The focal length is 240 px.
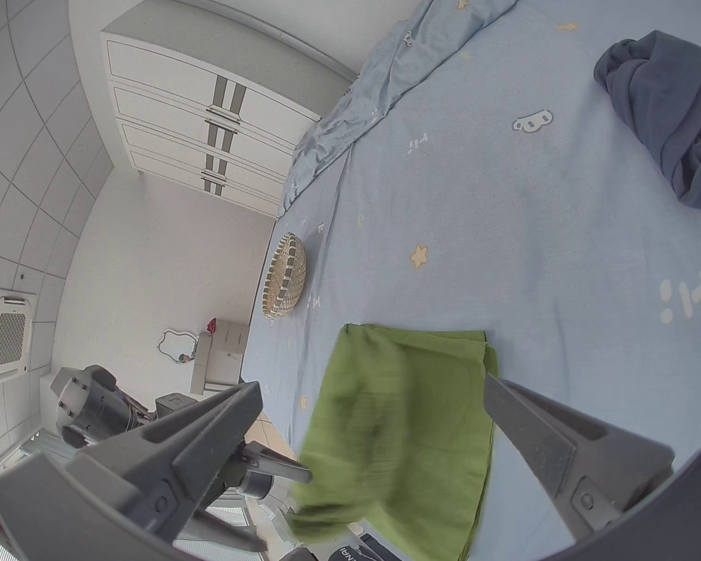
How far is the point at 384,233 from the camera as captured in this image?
42.7cm

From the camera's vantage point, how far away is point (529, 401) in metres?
0.060

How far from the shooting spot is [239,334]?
328.2cm

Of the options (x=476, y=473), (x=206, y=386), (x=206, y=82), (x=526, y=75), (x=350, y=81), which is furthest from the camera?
(x=206, y=386)

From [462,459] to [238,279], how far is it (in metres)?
3.600

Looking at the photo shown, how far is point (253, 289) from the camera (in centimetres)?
341.1

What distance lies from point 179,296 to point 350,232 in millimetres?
3406

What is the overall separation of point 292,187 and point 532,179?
1075 millimetres

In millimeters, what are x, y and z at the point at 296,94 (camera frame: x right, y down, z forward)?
(-322, -1050, 1139)

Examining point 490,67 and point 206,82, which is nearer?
point 490,67

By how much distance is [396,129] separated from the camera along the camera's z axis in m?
0.495

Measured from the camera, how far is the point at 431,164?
0.359 m

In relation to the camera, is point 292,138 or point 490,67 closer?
point 490,67

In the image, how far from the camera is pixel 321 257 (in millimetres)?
629

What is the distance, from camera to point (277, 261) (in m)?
0.840

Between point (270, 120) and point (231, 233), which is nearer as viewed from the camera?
point (270, 120)

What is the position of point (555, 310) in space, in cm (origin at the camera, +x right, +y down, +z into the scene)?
(17.9, 2.9, 16.8)

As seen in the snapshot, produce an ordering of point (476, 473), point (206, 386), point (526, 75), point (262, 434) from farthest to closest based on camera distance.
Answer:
point (206, 386), point (262, 434), point (526, 75), point (476, 473)

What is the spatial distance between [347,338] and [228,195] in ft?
8.071

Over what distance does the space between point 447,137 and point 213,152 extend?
6.341ft

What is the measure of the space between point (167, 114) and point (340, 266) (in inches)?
70.71

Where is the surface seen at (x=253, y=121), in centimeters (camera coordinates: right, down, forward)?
(-62.7, -99.2, 128.7)

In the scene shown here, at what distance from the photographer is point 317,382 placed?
0.495m
